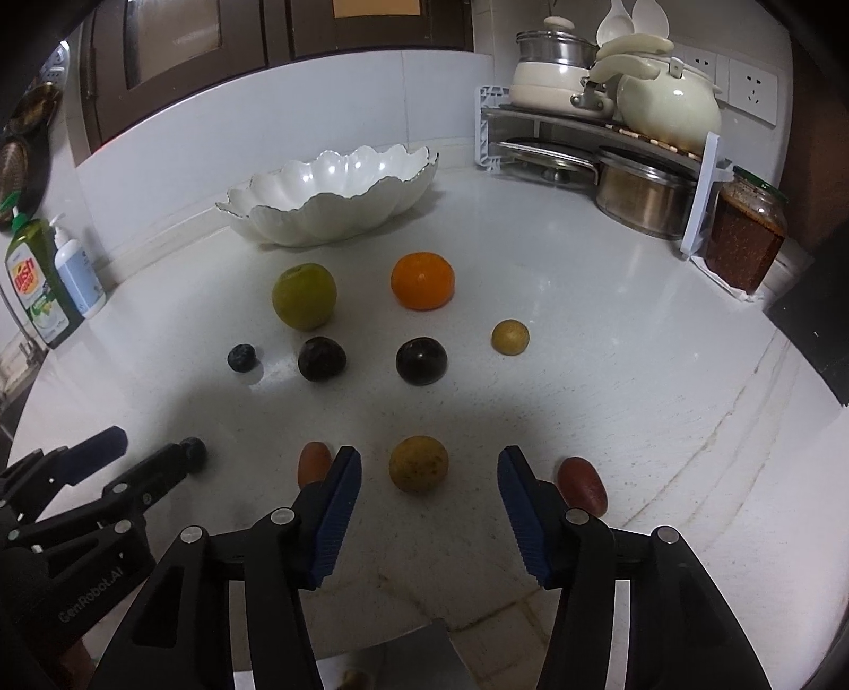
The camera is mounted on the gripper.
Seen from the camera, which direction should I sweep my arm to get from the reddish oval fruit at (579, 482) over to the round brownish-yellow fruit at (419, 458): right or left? left
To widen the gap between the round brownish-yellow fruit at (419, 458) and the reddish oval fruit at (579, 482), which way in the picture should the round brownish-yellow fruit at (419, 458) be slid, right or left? left
